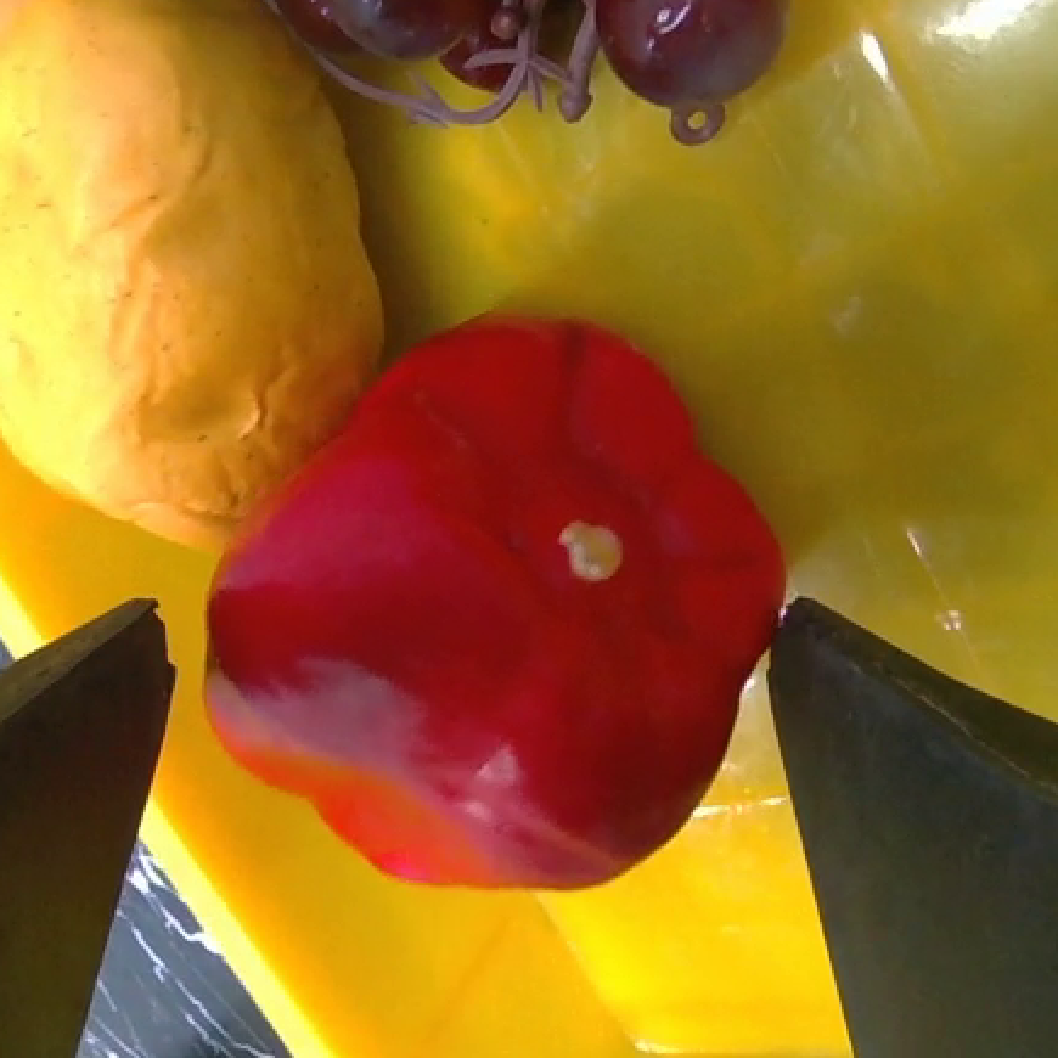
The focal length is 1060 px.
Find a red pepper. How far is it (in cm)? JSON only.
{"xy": [497, 597], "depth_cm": 12.4}
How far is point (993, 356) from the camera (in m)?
0.137
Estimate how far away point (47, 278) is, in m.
0.137
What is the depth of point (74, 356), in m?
0.140
